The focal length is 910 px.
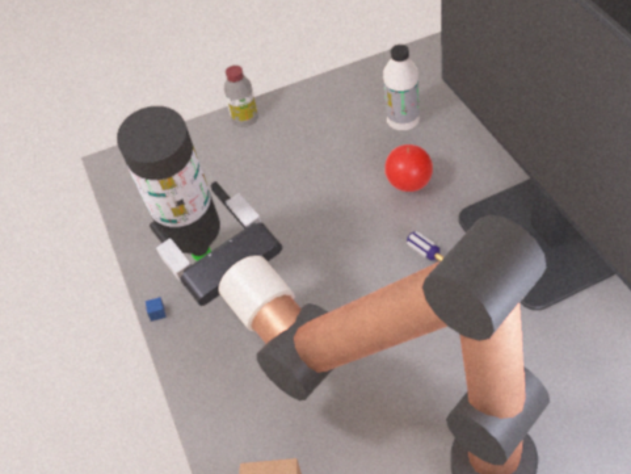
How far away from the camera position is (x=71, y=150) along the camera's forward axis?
99.03 inches

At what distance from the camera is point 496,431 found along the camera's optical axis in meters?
0.984

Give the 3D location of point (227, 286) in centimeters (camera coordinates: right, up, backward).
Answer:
(-11.3, -6.4, -117.7)

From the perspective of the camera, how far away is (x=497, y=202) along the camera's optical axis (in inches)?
55.74

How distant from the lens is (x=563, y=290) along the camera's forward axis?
1297 mm

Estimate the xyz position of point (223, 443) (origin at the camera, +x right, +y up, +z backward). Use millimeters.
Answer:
(-122, -274, -1220)

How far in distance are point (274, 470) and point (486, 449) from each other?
0.268m

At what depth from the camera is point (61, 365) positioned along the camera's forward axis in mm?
2070

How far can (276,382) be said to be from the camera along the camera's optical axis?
1158 millimetres

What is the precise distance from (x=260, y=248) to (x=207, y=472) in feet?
0.978

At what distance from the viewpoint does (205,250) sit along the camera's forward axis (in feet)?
4.483

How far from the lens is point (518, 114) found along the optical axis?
1246 mm

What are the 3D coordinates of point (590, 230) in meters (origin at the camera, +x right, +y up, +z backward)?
(0.365, 0.009, -1.186)

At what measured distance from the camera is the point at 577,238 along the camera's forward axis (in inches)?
53.29
